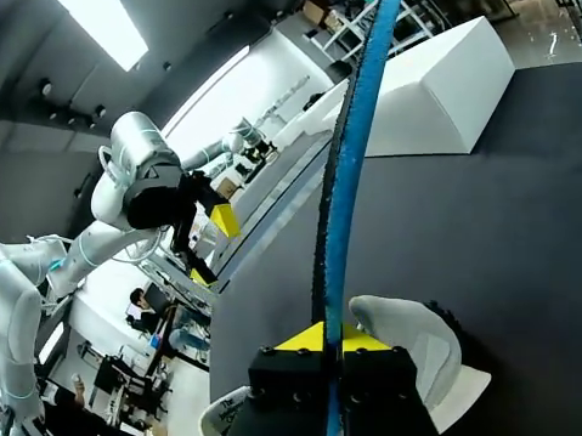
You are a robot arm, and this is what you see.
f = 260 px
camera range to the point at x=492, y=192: 0.24 m
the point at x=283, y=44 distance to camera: 4.17 m
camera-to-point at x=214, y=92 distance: 4.16 m
